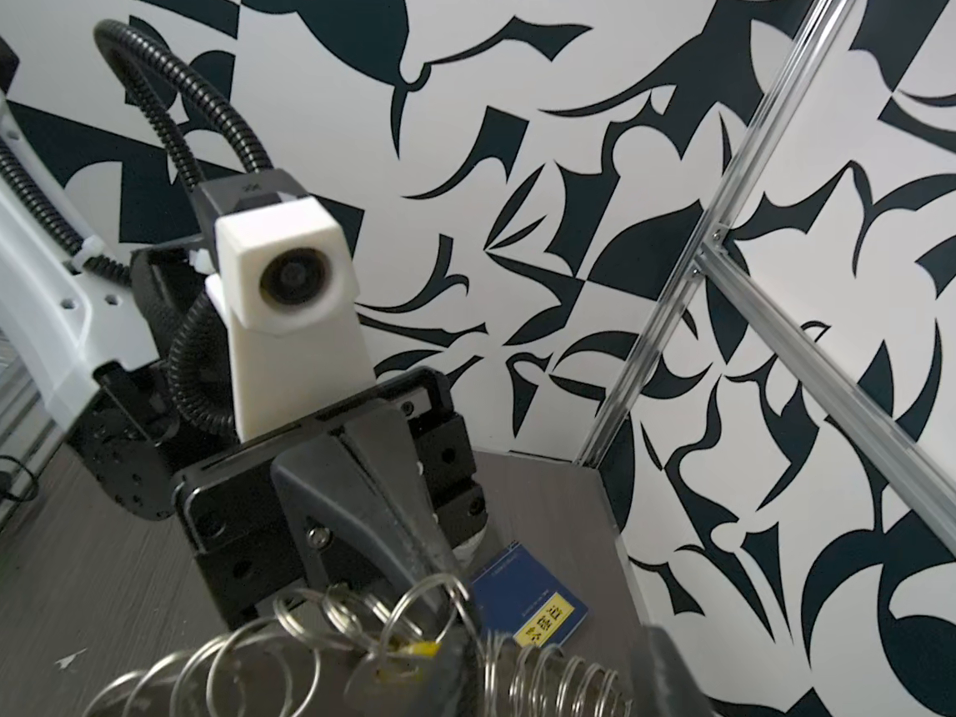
Left or right of the gripper: the yellow key seen at (402, 664)? Answer: Left for the yellow key seen at (402, 664).
Compute the up-down displacement of the yellow key seen at (402, 664) from the gripper's pointing axis in the gripper's frame. Answer: That's 39 mm down, gripper frame.
If I'm looking through this camera, how far away is the yellow key seen at (402, 664)? Answer: It's 135 mm away.
